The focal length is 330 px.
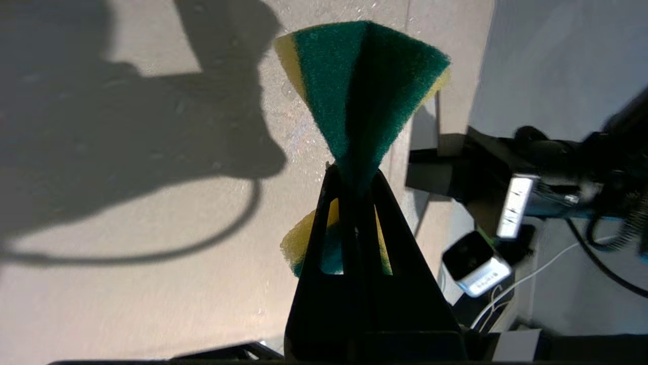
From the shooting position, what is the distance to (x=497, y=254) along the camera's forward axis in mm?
268

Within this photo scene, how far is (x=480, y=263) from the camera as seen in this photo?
26.8cm
